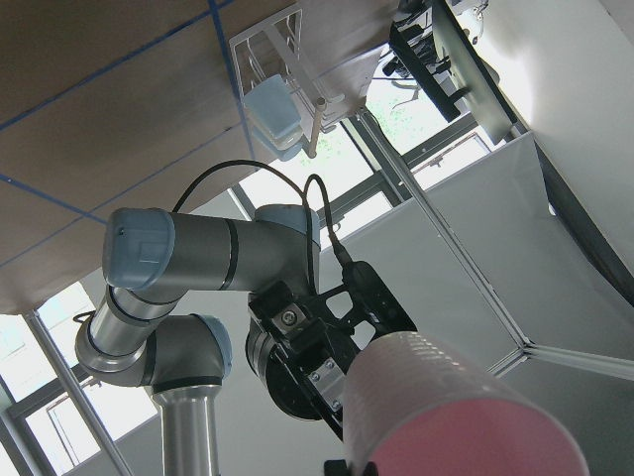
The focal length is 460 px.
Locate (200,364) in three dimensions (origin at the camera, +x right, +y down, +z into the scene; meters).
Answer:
(-0.183, 0.194, 0.721)

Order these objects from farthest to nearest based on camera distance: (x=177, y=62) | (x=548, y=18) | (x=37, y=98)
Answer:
(x=548, y=18), (x=177, y=62), (x=37, y=98)

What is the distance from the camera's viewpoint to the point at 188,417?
2.280 feet

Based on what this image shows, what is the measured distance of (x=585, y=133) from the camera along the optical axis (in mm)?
2428

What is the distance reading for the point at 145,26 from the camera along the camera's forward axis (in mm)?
593

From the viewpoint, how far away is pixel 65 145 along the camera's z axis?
2.365ft

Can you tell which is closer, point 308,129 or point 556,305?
point 308,129

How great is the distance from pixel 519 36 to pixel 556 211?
1075mm

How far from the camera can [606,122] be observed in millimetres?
2256

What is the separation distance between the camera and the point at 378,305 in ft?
1.316

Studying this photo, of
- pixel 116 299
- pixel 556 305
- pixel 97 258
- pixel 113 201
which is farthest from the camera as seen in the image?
pixel 556 305

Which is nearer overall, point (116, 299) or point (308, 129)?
point (116, 299)

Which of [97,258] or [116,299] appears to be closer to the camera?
[116,299]

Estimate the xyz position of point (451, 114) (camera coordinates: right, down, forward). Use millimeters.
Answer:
(349, -329, 1203)

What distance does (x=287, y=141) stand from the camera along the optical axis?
80.5 centimetres

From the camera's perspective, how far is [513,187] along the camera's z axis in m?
2.848

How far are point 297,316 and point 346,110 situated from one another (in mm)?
1146

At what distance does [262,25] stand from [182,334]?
0.506m

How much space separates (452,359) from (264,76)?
78.3 centimetres

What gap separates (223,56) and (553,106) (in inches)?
91.64

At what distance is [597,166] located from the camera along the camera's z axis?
248.9cm

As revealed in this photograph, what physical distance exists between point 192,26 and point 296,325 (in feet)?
1.622

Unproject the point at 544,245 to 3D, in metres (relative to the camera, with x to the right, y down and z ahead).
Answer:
(1.398, 0.030, 2.840)
